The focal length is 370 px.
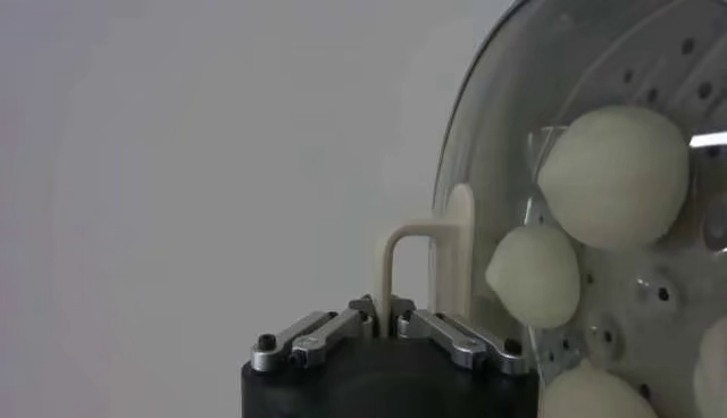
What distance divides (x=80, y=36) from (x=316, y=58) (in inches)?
11.54

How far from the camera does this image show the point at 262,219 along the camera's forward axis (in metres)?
0.510

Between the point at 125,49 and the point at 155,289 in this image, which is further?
the point at 155,289

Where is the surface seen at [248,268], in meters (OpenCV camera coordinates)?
(-0.162, 0.080, 0.516)

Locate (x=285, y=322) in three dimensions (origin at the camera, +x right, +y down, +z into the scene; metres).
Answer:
(-0.112, 0.157, 0.525)

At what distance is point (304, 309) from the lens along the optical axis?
524mm

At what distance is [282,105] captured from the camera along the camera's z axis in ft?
1.581

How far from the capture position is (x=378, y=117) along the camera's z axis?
1.608 feet

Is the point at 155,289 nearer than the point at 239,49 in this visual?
No

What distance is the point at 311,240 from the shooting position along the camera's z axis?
51.6cm

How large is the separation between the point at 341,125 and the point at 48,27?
379 mm

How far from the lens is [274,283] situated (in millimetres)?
520

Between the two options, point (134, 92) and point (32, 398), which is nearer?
point (134, 92)

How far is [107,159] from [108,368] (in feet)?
0.959

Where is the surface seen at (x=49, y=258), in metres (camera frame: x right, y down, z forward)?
(-0.423, 0.064, 0.495)

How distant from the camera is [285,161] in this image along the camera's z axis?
497 millimetres

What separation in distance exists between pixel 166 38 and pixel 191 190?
0.192m

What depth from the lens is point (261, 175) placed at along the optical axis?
0.500m

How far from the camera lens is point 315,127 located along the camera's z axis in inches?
19.28

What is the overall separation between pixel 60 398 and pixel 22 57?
1.500 feet

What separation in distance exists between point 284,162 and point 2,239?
38.3cm
